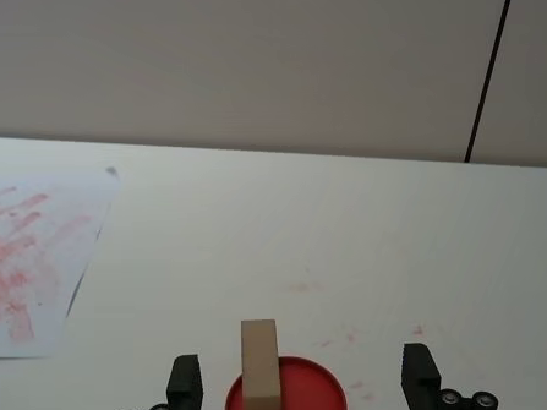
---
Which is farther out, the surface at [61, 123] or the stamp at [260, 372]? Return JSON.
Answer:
{"answer": "surface at [61, 123]"}
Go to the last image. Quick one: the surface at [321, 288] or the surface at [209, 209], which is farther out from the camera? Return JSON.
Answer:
{"answer": "surface at [209, 209]"}
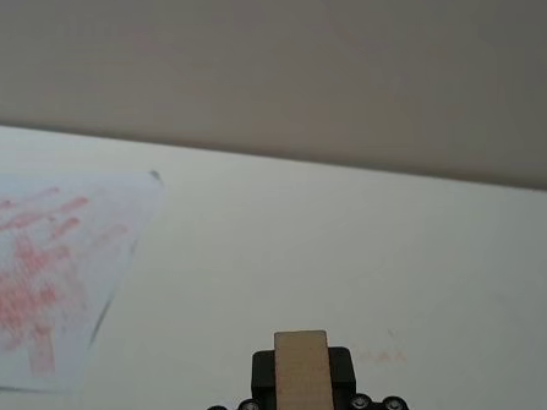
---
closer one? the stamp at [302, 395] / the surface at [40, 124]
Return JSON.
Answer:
{"answer": "stamp at [302, 395]"}
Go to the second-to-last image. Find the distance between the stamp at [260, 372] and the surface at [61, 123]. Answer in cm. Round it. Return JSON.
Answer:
{"answer_cm": 36}
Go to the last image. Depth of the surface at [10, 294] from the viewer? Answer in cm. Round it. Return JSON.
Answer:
{"answer_cm": 34}
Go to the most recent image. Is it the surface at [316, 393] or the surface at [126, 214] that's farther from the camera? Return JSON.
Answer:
{"answer": "surface at [126, 214]"}
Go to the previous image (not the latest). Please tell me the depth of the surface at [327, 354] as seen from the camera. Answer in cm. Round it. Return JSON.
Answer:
{"answer_cm": 30}
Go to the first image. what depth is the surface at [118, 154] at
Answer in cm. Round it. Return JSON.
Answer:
{"answer_cm": 47}
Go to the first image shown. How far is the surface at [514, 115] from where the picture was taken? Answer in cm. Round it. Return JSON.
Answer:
{"answer_cm": 42}
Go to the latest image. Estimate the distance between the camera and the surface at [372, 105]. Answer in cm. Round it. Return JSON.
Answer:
{"answer_cm": 37}
